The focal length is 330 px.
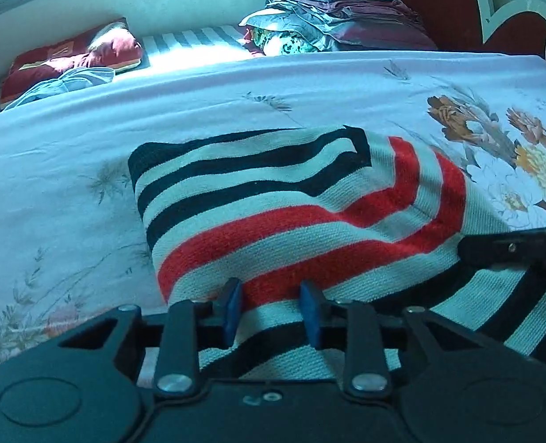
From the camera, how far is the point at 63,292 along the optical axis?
0.19 metres

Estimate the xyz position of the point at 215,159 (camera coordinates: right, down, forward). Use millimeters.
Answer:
(-42, -45, 236)

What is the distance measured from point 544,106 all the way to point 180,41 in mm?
1431

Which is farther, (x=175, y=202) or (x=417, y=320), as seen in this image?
(x=175, y=202)

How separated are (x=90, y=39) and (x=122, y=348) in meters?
1.60

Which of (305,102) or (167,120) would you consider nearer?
(167,120)

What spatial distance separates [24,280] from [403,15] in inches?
49.10

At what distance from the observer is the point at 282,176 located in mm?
229

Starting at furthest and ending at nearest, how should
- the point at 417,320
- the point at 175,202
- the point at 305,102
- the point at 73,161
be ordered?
the point at 305,102
the point at 73,161
the point at 175,202
the point at 417,320

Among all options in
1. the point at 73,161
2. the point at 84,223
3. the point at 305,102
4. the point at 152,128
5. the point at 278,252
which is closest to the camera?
the point at 278,252

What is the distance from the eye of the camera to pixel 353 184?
0.717 ft

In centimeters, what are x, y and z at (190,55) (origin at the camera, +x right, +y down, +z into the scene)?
(-33.9, -67.1, 119.1)

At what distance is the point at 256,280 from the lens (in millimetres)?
155

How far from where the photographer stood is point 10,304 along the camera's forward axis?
0.18 m

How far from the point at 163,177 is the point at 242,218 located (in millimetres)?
78

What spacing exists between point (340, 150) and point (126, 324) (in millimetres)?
198

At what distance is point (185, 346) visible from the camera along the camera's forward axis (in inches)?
2.98

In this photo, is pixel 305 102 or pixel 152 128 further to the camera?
pixel 305 102

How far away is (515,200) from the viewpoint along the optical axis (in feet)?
0.90

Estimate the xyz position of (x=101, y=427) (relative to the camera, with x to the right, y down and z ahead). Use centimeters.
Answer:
(-3.1, 3.7, 4.5)

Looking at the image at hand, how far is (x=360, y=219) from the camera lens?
0.20 meters

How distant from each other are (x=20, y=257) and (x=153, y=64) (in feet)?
3.82

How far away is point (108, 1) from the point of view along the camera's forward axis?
4.001ft
